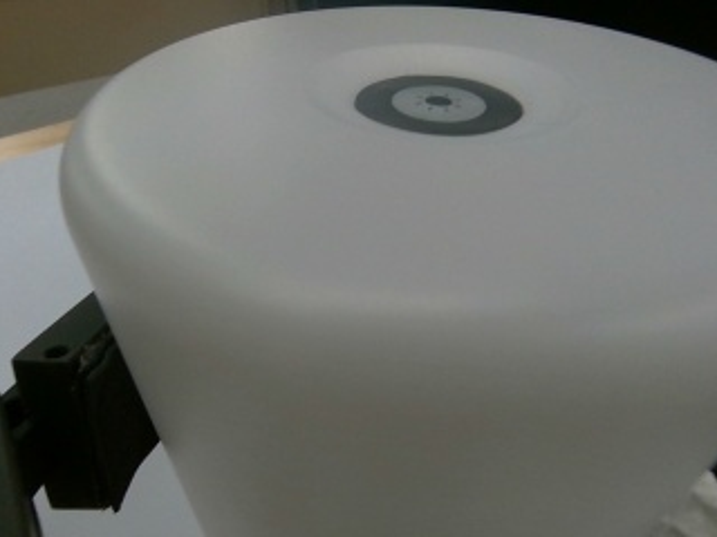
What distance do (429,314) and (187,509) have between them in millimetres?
154

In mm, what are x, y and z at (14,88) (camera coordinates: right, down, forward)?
(-954, -500, 1320)

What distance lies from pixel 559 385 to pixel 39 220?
1.044ft

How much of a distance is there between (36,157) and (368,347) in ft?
1.266

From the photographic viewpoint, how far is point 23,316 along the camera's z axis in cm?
22.2

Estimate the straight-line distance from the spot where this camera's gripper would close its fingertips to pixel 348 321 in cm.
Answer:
7.3

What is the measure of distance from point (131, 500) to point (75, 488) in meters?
0.105

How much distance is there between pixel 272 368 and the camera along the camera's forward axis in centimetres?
4.3

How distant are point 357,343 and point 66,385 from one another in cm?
4.8

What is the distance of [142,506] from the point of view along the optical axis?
16.0 cm

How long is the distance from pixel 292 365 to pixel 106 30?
1718 mm

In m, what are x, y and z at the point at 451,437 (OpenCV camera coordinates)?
(0.008, 0.015, 0.044)

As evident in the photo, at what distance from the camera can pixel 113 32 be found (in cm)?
143.4

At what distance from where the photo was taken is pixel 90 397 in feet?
0.219

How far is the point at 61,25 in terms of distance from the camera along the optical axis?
133.1 cm

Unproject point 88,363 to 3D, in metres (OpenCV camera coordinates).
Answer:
(-0.038, 0.013, 0.067)

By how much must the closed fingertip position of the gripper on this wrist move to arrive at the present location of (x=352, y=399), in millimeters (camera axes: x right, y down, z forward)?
(-8, 4, -71)

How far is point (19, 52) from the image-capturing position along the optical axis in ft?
4.228

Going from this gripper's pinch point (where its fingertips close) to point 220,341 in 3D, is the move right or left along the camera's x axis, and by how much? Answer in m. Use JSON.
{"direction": "left", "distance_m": 0.020}

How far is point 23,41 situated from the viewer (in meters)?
1.284

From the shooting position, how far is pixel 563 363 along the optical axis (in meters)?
0.041
